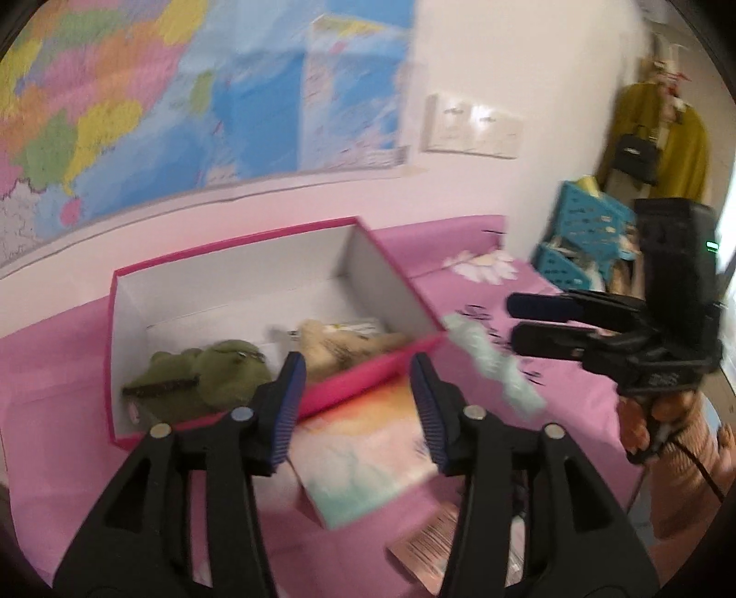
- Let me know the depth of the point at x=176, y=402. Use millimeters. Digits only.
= 172
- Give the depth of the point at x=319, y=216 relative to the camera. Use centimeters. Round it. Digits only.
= 36
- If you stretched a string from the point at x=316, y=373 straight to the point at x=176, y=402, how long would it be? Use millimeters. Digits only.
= 123
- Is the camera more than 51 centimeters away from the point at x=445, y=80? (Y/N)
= N.
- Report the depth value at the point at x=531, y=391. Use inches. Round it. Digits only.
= 11
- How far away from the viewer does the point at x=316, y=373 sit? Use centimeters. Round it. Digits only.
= 24
